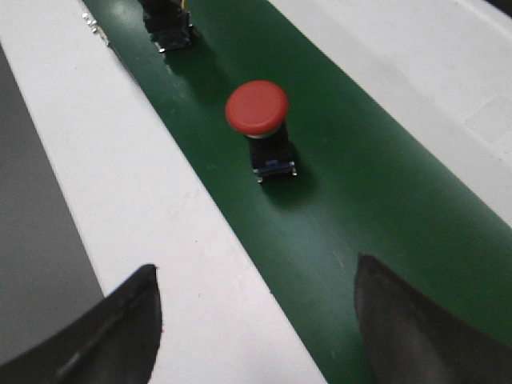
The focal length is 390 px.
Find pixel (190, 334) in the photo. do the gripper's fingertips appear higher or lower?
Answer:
Higher.
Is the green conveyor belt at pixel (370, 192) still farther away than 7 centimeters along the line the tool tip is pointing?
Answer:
Yes.
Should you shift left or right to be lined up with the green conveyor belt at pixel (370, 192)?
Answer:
right
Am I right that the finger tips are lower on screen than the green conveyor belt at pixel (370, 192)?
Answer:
Yes.
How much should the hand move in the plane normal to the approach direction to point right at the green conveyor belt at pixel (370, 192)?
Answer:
7.7 centimeters right, 3.1 centimeters down.
